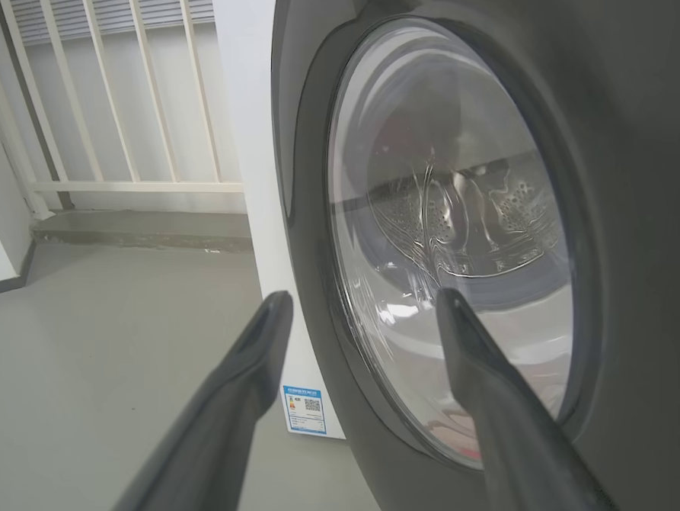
Input: Is the point at [46, 120] less than 290cm from the camera?
A. No
B. Yes
Output: B
Input: Is the point at [5, 65] less than 300cm from the camera?
A. No
B. Yes
Output: B
Input: Is the point at [43, 208] less than 70cm from the camera?
A. Yes
B. No
Output: B
Input: Is the point at [330, 429] less than 130cm from the camera?
A. Yes
B. No
Output: A
Input: Is the point at [156, 271] less than 300cm from the camera?
A. Yes
B. No
Output: A
Input: Is the point at [46, 112] less than 57cm from the camera?
A. Yes
B. No
Output: B
